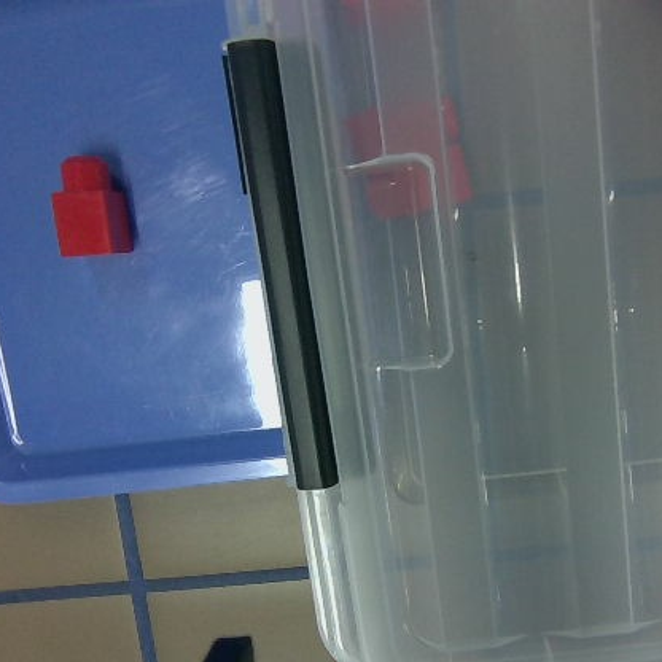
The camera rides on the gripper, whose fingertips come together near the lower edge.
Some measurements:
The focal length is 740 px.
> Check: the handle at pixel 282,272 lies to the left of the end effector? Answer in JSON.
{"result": true}
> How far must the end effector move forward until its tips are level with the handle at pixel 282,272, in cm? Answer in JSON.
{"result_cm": 13.6}
